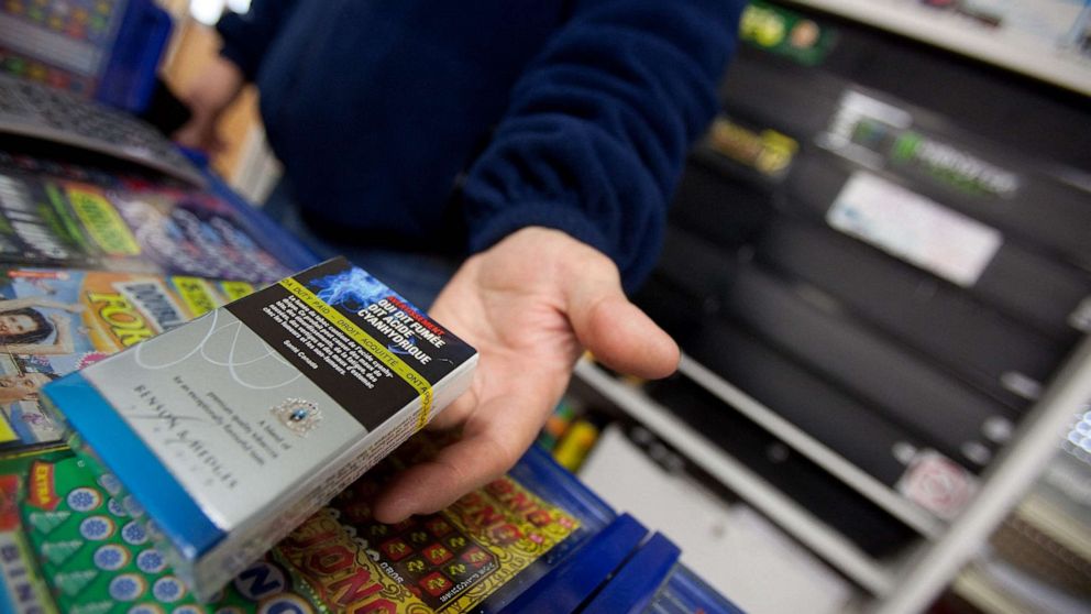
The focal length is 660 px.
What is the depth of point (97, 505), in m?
0.14
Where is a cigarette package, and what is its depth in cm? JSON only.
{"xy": [261, 410], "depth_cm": 13.7}
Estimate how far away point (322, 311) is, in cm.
16.0
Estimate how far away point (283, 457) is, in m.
0.13
